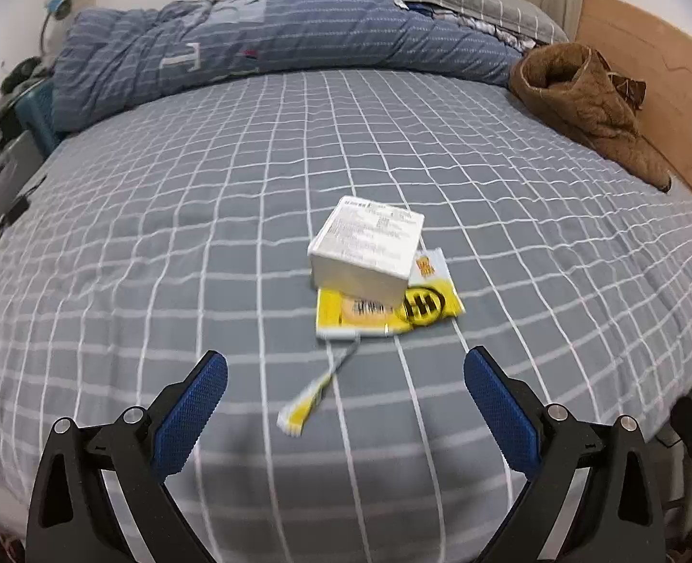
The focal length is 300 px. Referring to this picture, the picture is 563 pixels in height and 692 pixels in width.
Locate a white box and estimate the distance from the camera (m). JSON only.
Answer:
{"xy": [366, 245], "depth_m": 0.204}

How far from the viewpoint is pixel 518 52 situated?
2.031 ft

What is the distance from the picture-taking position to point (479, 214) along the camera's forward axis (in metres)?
0.291

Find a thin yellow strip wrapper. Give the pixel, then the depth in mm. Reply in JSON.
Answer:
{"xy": [315, 393], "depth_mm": 184}

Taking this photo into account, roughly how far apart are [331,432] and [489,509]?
122 mm

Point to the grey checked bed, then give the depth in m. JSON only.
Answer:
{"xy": [154, 245], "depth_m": 0.259}

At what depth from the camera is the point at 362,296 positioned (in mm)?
218

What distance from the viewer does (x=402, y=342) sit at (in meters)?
0.207

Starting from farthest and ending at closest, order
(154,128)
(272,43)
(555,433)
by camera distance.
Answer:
(272,43), (154,128), (555,433)

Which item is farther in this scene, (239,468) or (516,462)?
(239,468)

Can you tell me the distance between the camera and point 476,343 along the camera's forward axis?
205mm

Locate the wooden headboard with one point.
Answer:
(658, 83)

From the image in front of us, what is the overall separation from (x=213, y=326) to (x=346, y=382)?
0.357 ft

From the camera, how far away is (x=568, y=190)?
1.105 feet

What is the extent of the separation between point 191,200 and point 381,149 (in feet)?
0.832

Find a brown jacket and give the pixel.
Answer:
(587,106)

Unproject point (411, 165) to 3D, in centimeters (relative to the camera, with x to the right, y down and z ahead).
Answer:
(8.4, -14.7, 34.9)

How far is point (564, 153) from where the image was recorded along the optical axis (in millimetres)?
420

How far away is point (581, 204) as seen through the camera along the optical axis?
0.320 metres

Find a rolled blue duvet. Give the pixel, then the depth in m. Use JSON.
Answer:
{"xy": [250, 49], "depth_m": 0.556}

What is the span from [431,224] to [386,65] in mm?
675

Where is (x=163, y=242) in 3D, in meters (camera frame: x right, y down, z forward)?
(-0.187, -0.039, 0.261)

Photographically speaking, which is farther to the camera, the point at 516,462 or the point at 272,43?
the point at 272,43
